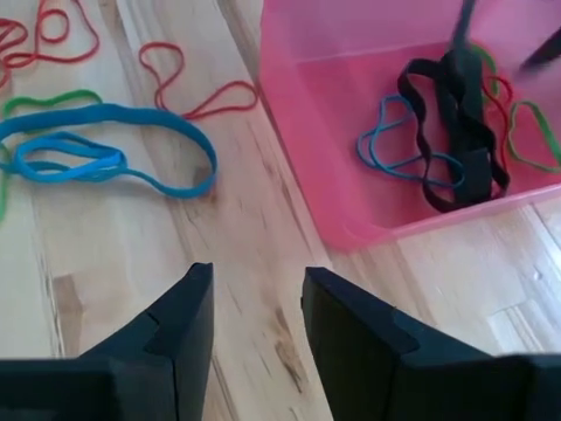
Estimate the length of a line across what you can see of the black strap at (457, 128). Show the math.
True size ~ 5.4 cm
Endpoints: (416, 140), (482, 121)
Size in pixels = sqrt((482 - 416)**2 + (140 - 121)**2) = 69 px
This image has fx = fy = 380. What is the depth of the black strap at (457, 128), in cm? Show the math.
Depth = focal length * true size / size in pixels = 380 * 5.4 / 69 = 29.7 cm
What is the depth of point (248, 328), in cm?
23.4
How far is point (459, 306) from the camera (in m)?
0.25
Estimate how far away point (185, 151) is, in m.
0.28
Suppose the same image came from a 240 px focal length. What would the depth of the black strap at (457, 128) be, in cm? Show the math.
Depth = focal length * true size / size in pixels = 240 * 5.4 / 69 = 18.8 cm
